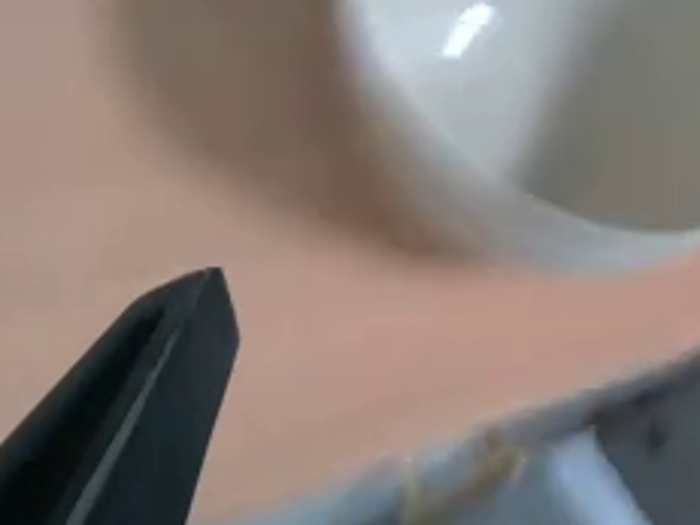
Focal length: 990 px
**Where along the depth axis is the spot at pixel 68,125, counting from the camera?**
28.6 cm

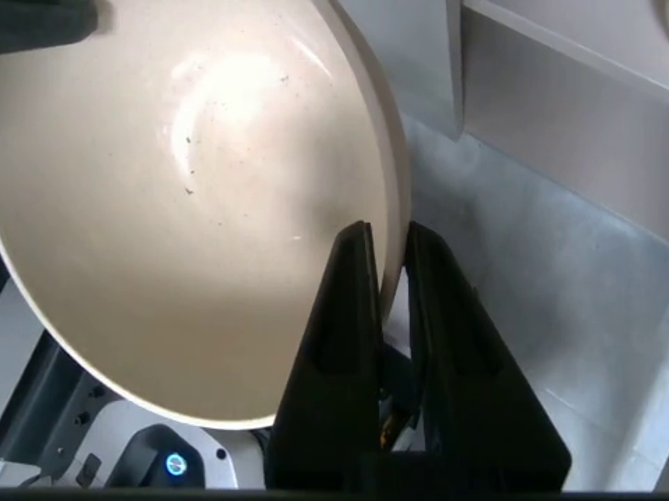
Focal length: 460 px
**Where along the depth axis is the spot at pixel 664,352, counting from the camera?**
62.9 cm

